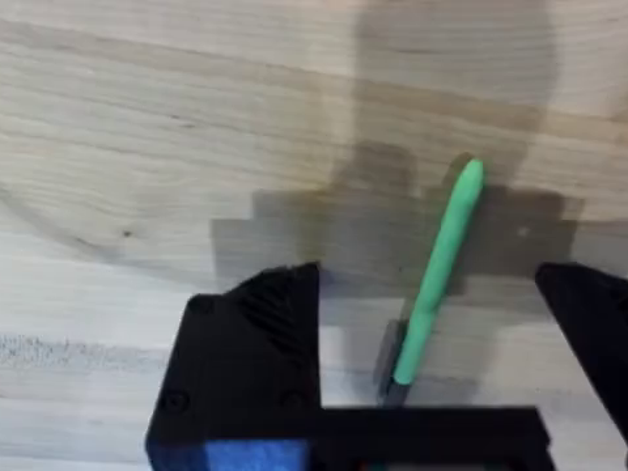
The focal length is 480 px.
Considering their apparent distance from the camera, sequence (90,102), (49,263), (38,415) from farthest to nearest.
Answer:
(38,415) > (49,263) > (90,102)

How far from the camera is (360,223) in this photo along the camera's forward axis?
0.642 ft

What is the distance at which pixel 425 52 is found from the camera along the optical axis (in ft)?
0.535

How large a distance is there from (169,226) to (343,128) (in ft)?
0.267

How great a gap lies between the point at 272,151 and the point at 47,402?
18.1 cm

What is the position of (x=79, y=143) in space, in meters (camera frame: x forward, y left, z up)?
(0.179, 0.087, 0.034)

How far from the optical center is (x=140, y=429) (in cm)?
25.6

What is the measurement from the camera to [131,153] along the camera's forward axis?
18.1 centimetres

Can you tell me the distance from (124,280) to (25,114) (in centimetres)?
7.6

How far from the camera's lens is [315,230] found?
19.7 centimetres

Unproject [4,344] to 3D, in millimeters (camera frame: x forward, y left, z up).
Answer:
(227, 146, -52)

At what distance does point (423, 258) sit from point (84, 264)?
0.145m

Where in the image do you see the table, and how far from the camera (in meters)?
(105, 157), 0.182 meters

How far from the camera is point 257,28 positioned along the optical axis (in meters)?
0.160

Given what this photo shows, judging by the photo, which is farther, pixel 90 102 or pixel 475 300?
pixel 475 300

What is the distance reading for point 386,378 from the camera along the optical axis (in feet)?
0.778

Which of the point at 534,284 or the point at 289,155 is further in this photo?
the point at 534,284

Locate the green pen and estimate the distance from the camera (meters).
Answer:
(437, 278), 0.201 meters

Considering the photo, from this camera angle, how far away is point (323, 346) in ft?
0.750
